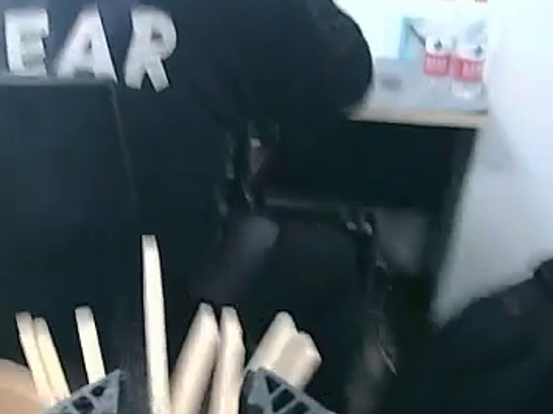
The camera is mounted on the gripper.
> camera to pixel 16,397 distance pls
26 centimeters
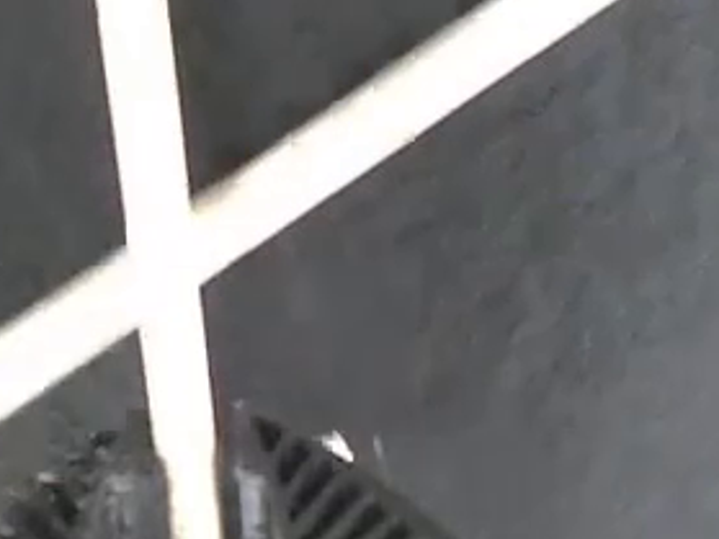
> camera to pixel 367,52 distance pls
14 centimeters
